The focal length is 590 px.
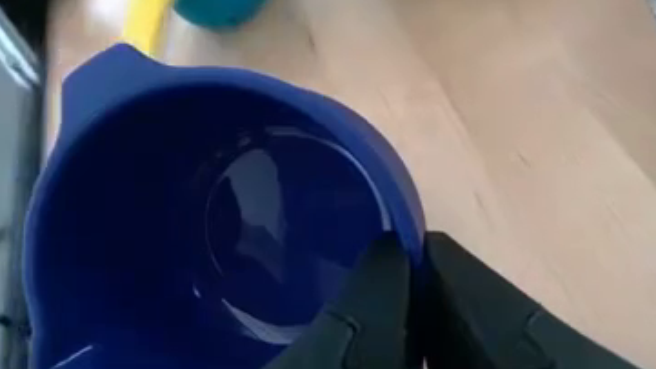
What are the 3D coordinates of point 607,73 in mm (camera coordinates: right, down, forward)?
(111, -44, 221)

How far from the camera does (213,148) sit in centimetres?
12.6

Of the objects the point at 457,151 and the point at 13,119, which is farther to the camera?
the point at 13,119

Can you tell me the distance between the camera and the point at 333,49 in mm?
326

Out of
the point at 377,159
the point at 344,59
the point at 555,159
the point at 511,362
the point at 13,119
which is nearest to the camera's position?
the point at 511,362

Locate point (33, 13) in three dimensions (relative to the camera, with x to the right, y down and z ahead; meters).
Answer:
(-0.286, -0.167, 0.578)

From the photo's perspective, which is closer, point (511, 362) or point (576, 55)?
point (511, 362)

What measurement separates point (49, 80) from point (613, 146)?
47.6cm

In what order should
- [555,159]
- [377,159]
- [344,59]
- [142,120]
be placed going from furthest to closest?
[344,59] > [555,159] > [142,120] > [377,159]

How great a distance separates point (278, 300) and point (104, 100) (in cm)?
5.4

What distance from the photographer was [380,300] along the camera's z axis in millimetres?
74

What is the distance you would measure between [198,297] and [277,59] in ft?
0.80

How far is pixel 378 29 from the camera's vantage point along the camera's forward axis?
312mm

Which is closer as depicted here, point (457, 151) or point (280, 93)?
point (280, 93)

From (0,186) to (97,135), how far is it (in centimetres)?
42.3

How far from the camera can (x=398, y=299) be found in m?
0.07

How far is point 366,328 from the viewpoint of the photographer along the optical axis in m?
0.07

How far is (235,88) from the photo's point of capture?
0.10 metres

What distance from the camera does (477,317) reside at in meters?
0.07

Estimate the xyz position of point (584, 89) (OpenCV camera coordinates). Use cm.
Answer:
(10.2, -3.8, 22.3)

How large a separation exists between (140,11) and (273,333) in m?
0.28

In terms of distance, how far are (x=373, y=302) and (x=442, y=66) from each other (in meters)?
0.22

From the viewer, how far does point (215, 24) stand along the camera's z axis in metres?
0.38
